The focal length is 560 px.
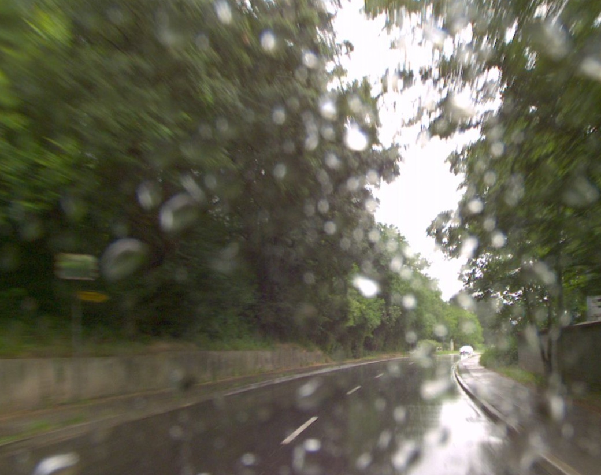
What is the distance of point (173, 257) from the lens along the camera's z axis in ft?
64.3

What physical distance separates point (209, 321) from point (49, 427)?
15.7 metres

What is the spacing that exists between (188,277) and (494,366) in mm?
16640

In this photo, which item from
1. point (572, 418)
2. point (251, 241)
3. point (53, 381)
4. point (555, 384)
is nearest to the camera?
point (572, 418)

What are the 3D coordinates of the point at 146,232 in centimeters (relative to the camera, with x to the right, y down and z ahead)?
(-478, -4, 1908)

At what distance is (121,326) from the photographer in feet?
60.7

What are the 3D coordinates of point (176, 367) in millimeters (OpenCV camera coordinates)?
(-4033, 4322, 18867)

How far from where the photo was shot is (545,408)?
418 inches

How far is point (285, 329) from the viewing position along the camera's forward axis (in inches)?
1318

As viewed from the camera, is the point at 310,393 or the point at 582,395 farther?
the point at 310,393

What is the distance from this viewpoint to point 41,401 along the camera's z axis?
484 inches

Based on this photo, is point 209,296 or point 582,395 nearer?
point 582,395

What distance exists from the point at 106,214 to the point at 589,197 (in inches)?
401

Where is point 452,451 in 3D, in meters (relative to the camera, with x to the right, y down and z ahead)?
(2.14, 2.94, 7.29)

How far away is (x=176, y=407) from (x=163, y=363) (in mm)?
4459

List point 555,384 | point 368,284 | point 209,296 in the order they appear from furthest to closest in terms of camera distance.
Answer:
point 368,284 > point 209,296 > point 555,384

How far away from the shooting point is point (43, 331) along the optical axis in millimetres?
13917

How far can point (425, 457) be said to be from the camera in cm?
705

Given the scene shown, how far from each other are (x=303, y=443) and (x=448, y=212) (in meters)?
6.64

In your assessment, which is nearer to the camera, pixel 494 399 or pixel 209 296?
pixel 494 399

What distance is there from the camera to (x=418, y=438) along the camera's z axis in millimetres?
8533

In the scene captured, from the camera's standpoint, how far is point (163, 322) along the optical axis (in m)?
20.4

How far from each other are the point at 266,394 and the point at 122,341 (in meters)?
12.8
